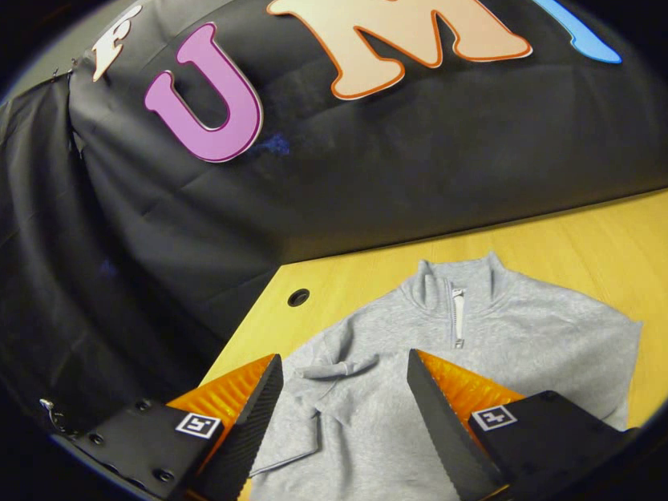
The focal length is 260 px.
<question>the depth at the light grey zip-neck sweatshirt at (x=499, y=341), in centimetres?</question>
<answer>Approx. 24cm.</answer>
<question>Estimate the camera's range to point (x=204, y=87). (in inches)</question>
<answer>Approx. 13in.</answer>
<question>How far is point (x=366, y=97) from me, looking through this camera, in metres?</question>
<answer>Approx. 0.34m.</answer>
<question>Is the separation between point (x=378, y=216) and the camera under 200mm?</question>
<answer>No.</answer>
